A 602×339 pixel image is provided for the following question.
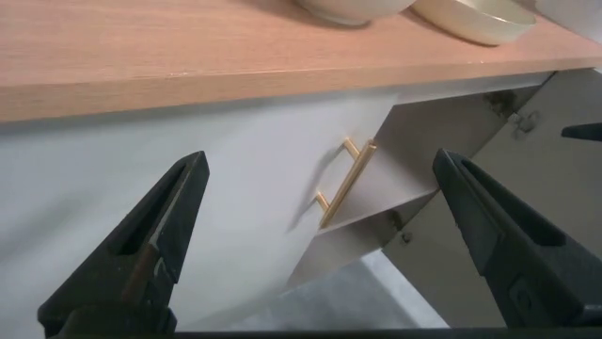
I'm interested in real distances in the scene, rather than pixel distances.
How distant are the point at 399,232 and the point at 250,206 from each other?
0.650 metres

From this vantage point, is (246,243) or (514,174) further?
(514,174)

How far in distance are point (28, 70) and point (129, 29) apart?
44 millimetres

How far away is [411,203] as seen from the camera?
802 mm

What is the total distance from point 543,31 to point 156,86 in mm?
539

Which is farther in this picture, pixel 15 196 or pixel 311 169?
pixel 311 169

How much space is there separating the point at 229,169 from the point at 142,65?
0.427ft

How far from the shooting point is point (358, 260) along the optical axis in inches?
39.14

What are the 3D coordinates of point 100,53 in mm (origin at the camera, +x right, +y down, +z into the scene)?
(-78, -47, 119)

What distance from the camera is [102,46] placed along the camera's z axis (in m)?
0.121

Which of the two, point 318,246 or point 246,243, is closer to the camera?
point 246,243

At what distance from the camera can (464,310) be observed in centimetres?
76.4

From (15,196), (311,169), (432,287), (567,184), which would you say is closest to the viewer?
(15,196)

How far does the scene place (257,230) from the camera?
359 millimetres

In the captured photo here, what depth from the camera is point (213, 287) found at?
1.443 ft

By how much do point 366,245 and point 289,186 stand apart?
64.4 cm

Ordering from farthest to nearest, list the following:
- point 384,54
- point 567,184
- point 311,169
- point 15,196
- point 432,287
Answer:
1. point 432,287
2. point 567,184
3. point 311,169
4. point 384,54
5. point 15,196

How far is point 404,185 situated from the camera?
693 millimetres

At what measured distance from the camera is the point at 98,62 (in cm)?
11.6

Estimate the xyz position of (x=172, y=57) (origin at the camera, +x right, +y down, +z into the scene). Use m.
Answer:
(-0.056, -0.050, 0.133)

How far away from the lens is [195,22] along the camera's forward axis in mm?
153

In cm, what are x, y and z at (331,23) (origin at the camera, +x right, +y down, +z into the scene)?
(2.1, -10.4, 21.3)

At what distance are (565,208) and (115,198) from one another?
0.672 metres
